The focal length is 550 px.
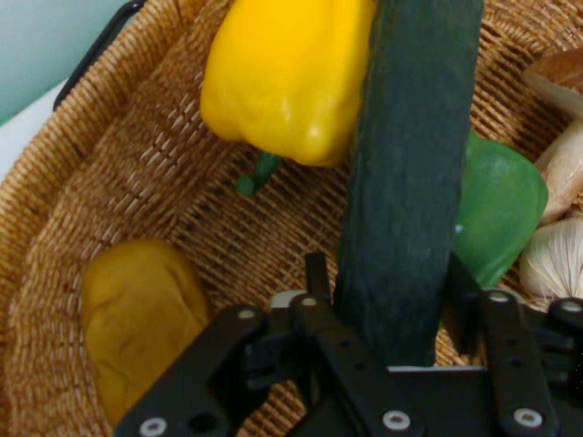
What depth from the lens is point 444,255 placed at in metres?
0.168

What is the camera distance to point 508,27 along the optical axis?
0.961ft

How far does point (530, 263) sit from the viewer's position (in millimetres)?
243

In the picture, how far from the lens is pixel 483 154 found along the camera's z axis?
8.49 inches

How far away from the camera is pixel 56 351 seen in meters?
0.237

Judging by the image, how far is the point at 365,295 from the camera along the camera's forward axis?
165 millimetres

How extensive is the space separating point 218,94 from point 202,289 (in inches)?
3.14

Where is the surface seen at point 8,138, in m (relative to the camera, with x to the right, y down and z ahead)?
(-0.147, -0.041, 0.289)

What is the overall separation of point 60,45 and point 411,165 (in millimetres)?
219

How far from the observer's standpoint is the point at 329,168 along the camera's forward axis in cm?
27.6

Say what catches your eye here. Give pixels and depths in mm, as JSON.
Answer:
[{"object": "green bell pepper", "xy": [500, 207], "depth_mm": 211}, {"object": "garlic bulb", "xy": [556, 259], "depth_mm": 235}, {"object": "yellow-brown potato", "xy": [137, 319], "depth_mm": 205}, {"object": "yellow bell pepper", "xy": [287, 73], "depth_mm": 212}, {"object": "mushroom", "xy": [567, 164], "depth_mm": 246}, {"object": "cucumber", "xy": [410, 173], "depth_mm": 167}]

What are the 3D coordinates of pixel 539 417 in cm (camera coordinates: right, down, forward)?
(4.2, 3.4, 9.4)

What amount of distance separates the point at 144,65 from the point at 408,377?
0.160 m

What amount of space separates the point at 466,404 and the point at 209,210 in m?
0.185

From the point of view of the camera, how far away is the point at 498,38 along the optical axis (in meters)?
0.291

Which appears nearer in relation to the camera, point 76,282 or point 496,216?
point 496,216

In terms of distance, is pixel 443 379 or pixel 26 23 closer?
pixel 443 379

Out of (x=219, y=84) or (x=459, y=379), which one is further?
(x=219, y=84)
